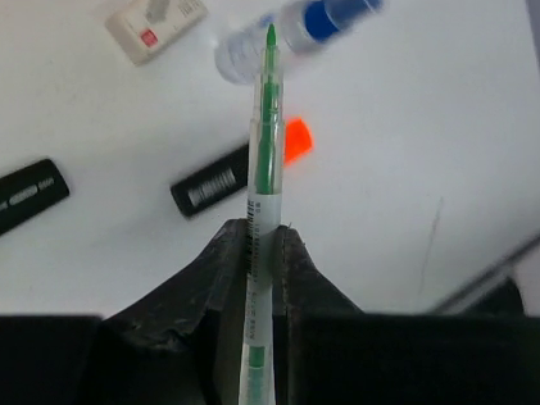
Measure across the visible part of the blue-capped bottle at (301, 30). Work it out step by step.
Actual size ≈ 2.9 cm
Endpoints: (287, 4), (313, 53)
Size in the image = sqrt((313 - 287)^2 + (53 - 4)^2) = 55 px
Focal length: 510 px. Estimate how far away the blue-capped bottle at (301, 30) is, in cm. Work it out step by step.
Depth = focal length * actual size / size in the image = 510 * 2.9 / 55 = 26.9 cm
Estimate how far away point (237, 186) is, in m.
0.320
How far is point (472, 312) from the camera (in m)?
0.465
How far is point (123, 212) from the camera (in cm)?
29.1
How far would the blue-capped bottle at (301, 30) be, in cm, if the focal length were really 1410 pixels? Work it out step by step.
Depth = focal length * actual size / size in the image = 1410 * 2.9 / 55 = 74.3 cm
